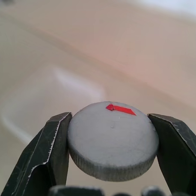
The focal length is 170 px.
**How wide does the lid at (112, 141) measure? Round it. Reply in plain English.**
Just about 4 cm.

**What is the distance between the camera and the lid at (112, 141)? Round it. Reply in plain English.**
Somewhere near 8 cm.

